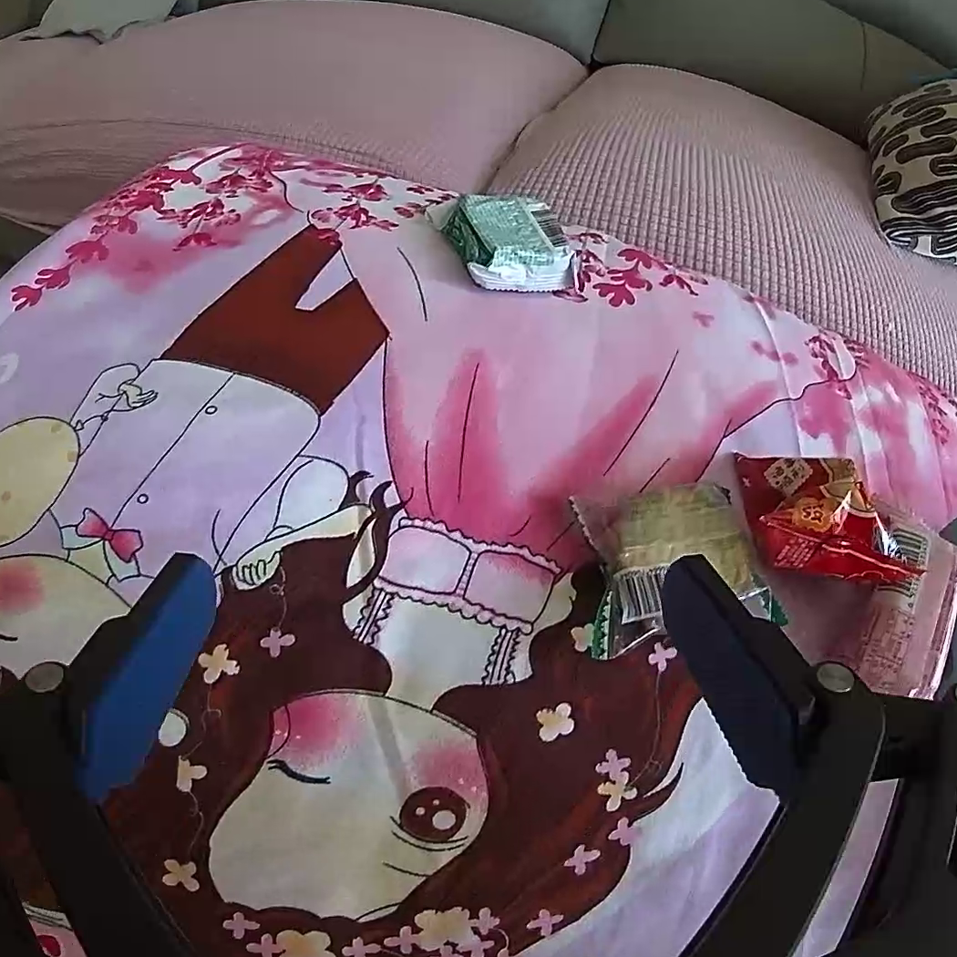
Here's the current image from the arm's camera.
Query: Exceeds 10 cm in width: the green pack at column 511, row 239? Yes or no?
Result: no
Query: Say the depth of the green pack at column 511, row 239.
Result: The depth is 26.5 cm.
